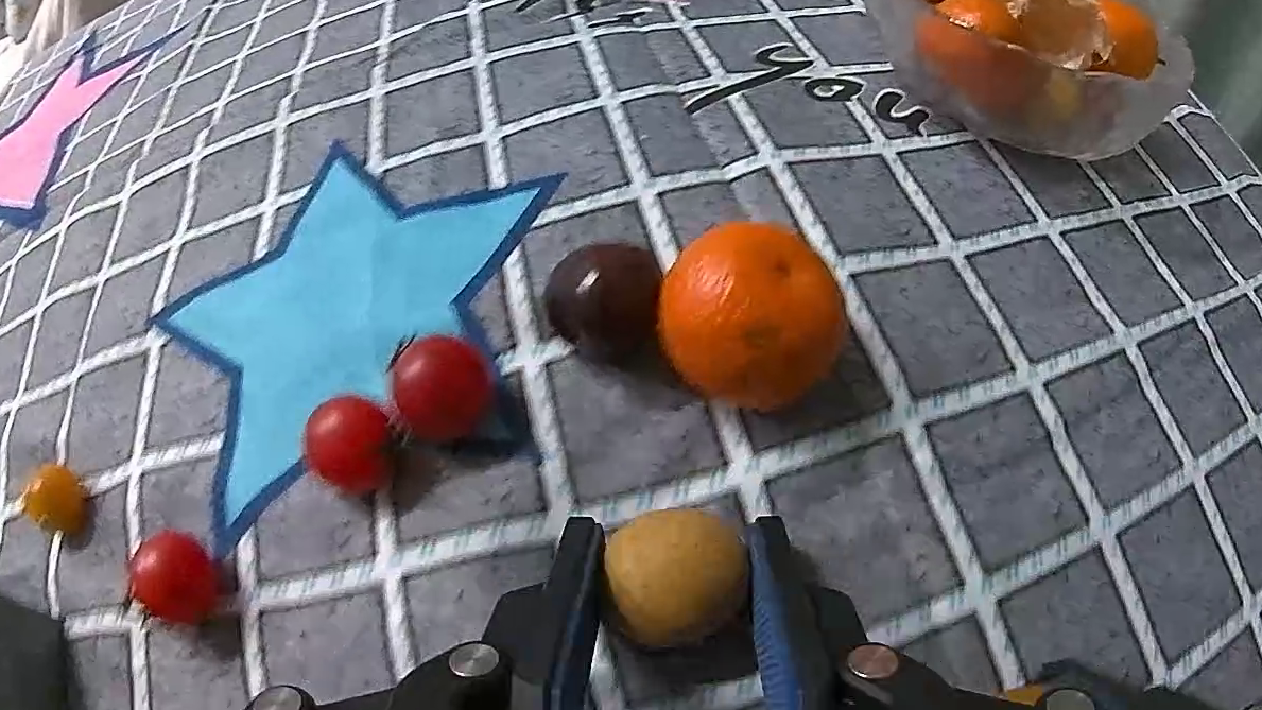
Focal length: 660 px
In a left-right mirrored copy of this photo, which side shows the red tomato @ (x=170, y=574), left or right?

Right.

Panning which way, right or left, would carry the red tomato @ (x=170, y=574) out of view before it ever reaches the centre?

Right.

If the robot collected items in top-down order as shown in the photo, which of the tangerine @ (x=748, y=307) or the red tomato @ (x=170, y=574) would be collected later?

The red tomato.

